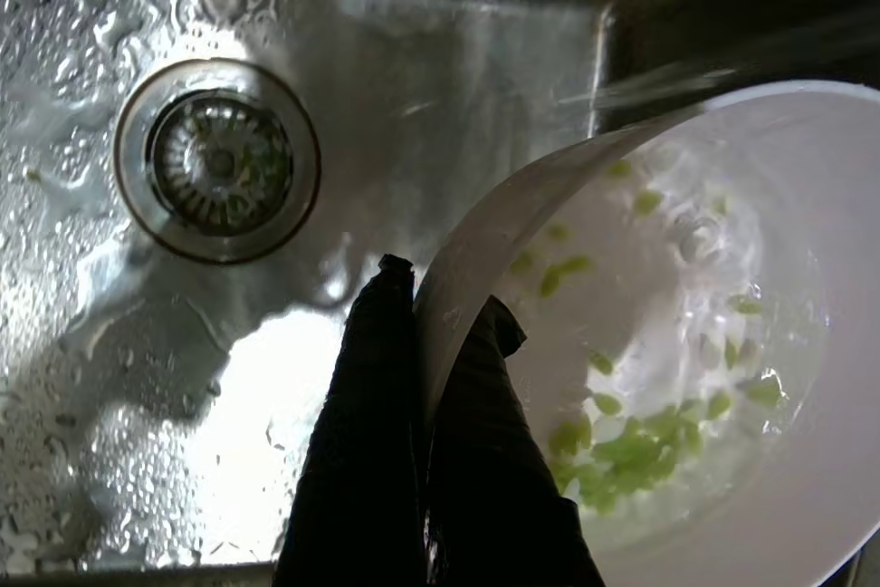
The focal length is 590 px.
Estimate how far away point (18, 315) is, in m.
0.344
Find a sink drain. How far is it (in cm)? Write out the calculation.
Location: (216, 152)
Edges: (114, 161), (318, 161)
Size in the image = 318 − 114 = 204 px
Actual size ≈ 11.5 cm
Depth = focal length × actual size / size in the image = 590 × 11.5 / 204 = 33.3 cm
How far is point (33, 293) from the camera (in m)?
0.342
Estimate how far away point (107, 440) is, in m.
0.374
